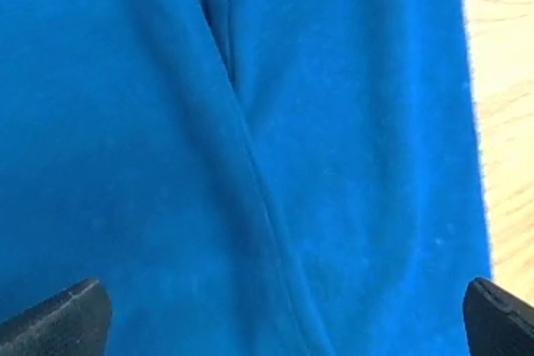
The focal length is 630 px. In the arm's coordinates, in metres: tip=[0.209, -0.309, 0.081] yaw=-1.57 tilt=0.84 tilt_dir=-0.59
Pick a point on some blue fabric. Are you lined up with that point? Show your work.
Blue fabric: at (146, 58)
Going straight down, the gripper lands at: (181, 237)
Gap right in the picture ≈ -0.009 m
Gap up in the picture ≈ 0.056 m
Picture right, in the arm's axes = (cos(yaw), sin(yaw)) = (cos(-1.57), sin(-1.57)) = (0.001, -1.000)
Picture up, in the arm's axes = (-sin(yaw), cos(yaw)) = (1.000, 0.001)
Move = gap right × picture right + gap up × picture up = -0.009 × (0.001, -1.000) + 0.056 × (1.000, 0.001) = (0.056, 0.009) m
Target = tip + move = (0.209, -0.309) + (0.056, 0.009) = (0.265, -0.300) m
Length of the move = √(0.056² + 0.009²) = 0.057 m
Lined up (within 0.02 m)? 0.057 ≥ 0.02, so no
